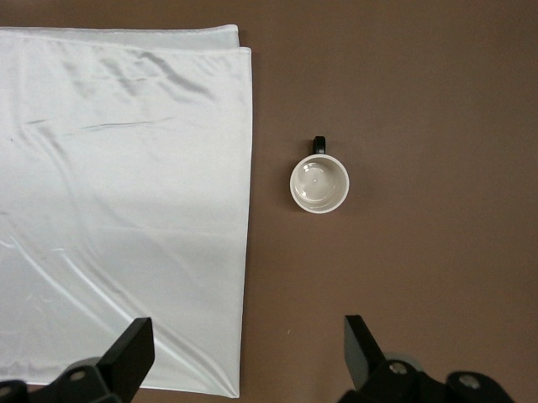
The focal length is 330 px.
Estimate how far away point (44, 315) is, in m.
0.656
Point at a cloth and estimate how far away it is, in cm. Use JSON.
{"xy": [126, 125], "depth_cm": 60.4}
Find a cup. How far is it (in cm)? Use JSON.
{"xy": [320, 180], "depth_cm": 58.7}
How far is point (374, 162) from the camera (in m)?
0.596
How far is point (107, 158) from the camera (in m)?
0.613
